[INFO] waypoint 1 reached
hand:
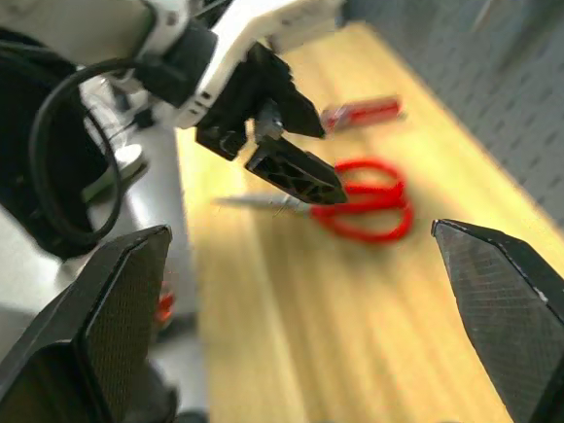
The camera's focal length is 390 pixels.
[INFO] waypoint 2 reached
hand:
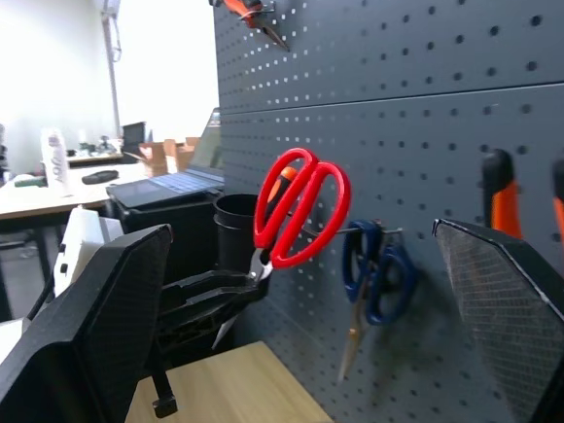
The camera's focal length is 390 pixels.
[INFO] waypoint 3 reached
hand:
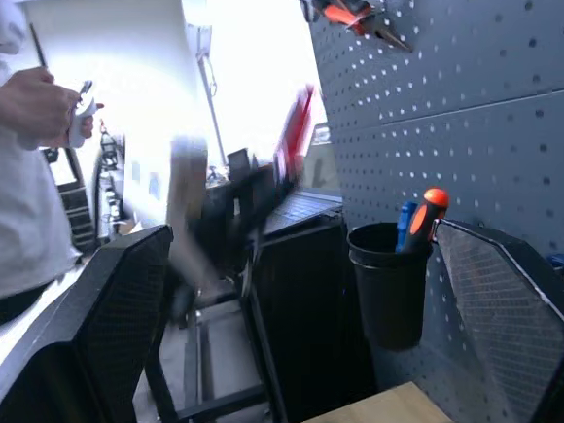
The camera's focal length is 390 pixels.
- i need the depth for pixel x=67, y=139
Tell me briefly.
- 60.7 cm from the camera.
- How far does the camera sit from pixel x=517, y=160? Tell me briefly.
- That's 28.8 cm.
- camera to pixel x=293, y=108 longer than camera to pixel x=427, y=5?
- no
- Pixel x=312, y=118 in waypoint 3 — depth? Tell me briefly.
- 26.7 cm or so.
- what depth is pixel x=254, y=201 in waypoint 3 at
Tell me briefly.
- About 25.4 cm.
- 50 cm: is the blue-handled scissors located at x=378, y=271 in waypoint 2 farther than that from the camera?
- no
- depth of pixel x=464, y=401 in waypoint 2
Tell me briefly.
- Roughly 29.5 cm from the viewpoint.
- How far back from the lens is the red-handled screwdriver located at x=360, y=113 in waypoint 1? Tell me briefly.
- Close to 37.9 cm.
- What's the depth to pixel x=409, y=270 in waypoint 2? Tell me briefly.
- Around 27.7 cm.
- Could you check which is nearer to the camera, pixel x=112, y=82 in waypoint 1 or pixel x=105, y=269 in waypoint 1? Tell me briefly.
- Pixel x=105, y=269 in waypoint 1 is nearer the lens.
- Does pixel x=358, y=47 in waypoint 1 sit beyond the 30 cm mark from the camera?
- yes
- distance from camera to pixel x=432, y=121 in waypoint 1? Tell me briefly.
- 39.7 cm from the camera.
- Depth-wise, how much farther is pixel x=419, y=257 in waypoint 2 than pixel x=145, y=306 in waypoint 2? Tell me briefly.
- About 22.3 cm.
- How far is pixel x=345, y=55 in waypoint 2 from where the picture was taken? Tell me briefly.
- Looks like 34.3 cm.
